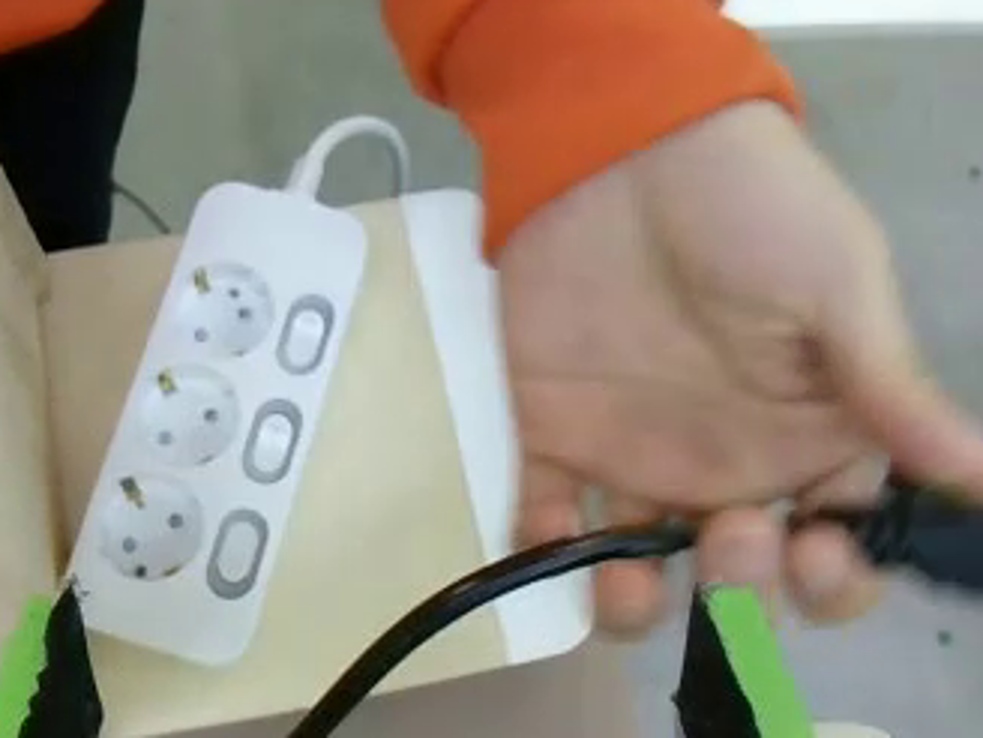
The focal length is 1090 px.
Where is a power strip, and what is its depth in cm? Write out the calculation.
Pixel: (187, 520)
Edge pixels: (147, 643), (292, 192)
Apparent size = √((292 - 147)² + (643 - 192)²) = 474 px
True size ≈ 17.7 cm
Depth = focal length · true size / apparent size = 1090 · 17.7 / 474 = 40.7 cm
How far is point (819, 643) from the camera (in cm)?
137.0
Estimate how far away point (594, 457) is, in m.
0.246
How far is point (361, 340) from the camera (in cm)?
44.2
